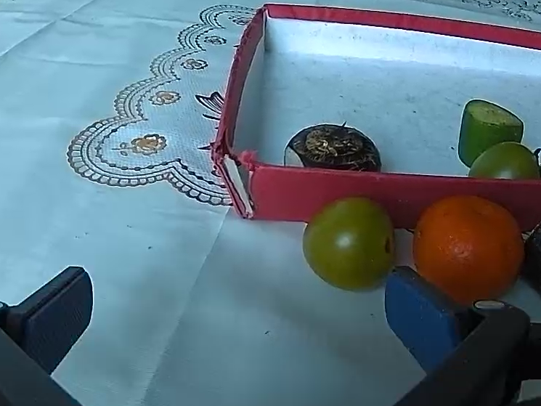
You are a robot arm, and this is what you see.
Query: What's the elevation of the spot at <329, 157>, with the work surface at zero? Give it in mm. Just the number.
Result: 24
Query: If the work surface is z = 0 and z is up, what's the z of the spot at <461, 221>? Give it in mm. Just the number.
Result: 30
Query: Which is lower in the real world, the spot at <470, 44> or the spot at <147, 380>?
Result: spot at <147, 380>
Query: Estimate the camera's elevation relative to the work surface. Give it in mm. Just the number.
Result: 145
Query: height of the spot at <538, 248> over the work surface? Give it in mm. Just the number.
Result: 19
